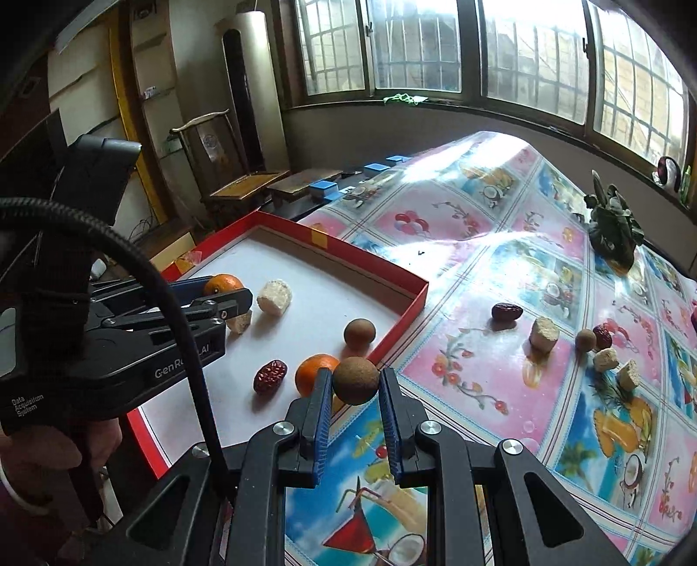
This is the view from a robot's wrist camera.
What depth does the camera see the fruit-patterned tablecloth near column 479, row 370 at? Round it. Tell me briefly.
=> Estimated at 20 centimeters.
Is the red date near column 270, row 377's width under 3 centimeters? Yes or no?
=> Yes.
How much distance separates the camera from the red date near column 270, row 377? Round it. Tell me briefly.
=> 19 centimeters, roughly.
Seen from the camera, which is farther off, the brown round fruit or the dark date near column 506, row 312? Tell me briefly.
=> The dark date is the more distant one.
